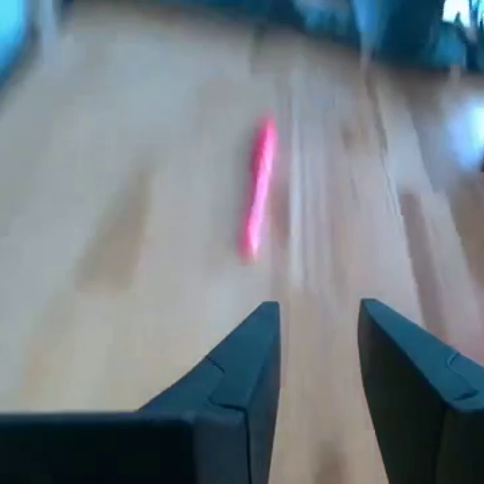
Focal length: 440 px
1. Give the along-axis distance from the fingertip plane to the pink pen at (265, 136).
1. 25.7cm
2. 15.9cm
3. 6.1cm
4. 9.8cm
1.
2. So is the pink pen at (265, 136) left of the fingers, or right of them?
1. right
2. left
2.
